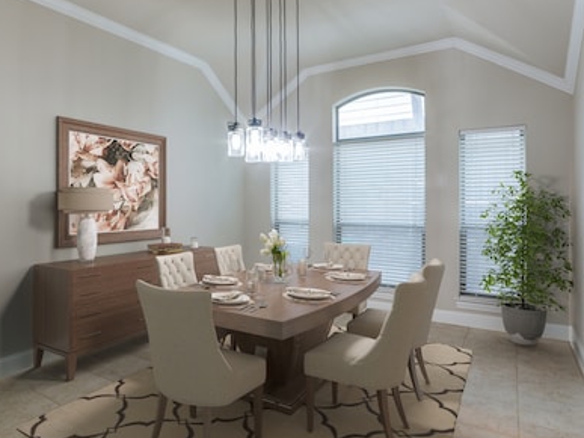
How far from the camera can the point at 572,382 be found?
351 cm

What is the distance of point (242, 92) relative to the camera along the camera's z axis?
5.78 metres

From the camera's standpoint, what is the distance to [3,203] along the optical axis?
10.1ft

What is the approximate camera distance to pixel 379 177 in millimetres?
5342

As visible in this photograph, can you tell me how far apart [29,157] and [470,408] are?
3.82 m

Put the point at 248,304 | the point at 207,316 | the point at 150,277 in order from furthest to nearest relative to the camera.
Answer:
the point at 150,277 > the point at 248,304 > the point at 207,316

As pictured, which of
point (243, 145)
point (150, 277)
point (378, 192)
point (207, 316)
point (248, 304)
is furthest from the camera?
point (378, 192)

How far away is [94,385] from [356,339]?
1.98m

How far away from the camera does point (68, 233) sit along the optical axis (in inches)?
139

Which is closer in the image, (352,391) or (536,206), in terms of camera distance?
(352,391)

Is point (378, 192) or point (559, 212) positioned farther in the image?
point (378, 192)

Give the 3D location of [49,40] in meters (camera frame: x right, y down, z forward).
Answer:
(-2.15, -1.58, 3.37)

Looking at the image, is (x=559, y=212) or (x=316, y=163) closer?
(x=559, y=212)

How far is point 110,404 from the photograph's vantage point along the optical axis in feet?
9.21

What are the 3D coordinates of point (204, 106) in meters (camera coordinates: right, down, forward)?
(-1.17, -1.49, 5.31)

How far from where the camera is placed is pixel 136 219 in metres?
4.27

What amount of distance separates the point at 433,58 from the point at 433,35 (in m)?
0.32

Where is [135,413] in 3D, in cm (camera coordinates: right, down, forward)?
(-104, 126, 271)

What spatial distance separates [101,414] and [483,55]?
4.88 metres

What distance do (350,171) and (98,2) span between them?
11.4 ft

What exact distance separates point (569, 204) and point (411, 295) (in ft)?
9.77

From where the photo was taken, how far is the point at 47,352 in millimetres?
3516

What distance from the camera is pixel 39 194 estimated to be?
3349 millimetres
